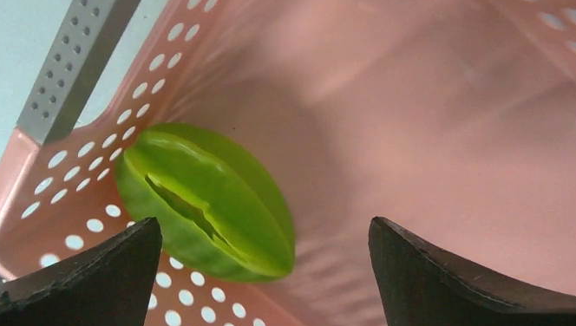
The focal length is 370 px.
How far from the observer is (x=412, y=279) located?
104 millimetres

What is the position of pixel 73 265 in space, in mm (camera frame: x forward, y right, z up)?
(88, -53, -25)

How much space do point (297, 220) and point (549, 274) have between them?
131mm

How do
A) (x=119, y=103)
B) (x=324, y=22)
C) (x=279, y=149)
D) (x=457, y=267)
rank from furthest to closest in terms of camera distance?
(x=279, y=149) → (x=324, y=22) → (x=119, y=103) → (x=457, y=267)

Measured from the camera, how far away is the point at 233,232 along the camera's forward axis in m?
0.159

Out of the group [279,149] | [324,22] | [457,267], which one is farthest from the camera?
[279,149]

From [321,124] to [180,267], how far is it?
106mm

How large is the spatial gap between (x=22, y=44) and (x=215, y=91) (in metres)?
0.112

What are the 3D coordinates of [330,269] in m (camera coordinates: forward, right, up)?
(0.210, 0.023, -0.060)

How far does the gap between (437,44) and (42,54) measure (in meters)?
0.199

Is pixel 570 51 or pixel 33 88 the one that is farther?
pixel 570 51

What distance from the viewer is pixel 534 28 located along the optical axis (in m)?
0.158

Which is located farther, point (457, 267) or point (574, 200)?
point (574, 200)

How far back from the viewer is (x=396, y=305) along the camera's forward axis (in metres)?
0.118

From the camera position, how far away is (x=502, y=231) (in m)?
0.190

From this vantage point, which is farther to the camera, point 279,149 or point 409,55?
point 279,149

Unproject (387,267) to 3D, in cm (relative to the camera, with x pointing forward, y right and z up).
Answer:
(12.5, 3.3, -3.5)

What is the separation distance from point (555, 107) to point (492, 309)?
0.137m

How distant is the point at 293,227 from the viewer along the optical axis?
0.613 feet

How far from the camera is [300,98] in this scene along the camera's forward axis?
0.181 metres

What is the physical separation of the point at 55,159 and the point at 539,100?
0.652 ft

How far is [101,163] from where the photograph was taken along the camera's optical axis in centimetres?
16.3

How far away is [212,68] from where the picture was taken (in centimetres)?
18.2
